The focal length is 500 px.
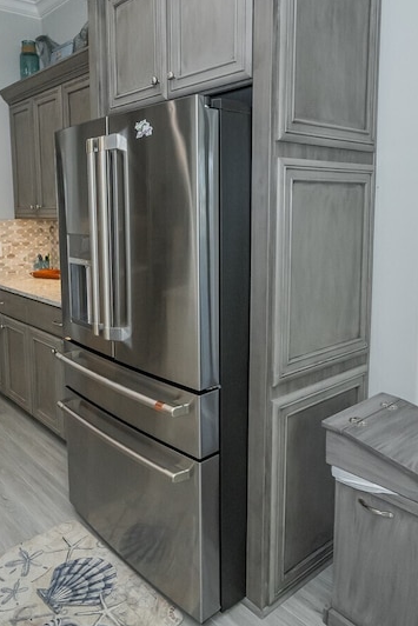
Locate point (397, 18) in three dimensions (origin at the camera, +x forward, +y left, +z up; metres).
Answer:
(1.85, -0.71, 1.12)

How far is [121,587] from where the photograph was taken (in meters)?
2.04

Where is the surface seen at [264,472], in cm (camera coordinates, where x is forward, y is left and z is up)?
(181, -18, -53)

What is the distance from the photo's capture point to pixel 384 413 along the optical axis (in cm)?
188

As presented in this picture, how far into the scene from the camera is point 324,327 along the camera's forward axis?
1.90 metres

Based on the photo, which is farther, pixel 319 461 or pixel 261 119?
pixel 319 461

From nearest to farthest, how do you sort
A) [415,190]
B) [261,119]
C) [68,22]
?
[261,119] → [415,190] → [68,22]

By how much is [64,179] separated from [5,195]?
2.06 metres

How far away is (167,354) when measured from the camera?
1728 mm

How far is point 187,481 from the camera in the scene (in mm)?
1770

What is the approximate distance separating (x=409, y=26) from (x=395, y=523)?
1.72m

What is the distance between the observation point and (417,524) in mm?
1630

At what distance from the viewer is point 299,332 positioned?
179cm

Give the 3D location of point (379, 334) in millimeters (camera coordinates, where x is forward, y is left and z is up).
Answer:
(2138, -683, -75)

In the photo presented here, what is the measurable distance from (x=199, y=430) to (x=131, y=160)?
0.95m

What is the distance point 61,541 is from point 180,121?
1867 mm

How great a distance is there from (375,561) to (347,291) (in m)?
0.90

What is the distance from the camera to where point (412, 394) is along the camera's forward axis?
2088 mm

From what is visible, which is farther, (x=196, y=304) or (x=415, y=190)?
(x=415, y=190)

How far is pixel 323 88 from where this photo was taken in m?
1.68

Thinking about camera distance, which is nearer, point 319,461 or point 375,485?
point 375,485

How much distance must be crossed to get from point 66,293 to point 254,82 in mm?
1195

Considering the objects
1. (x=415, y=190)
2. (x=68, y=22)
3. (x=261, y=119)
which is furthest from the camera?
(x=68, y=22)
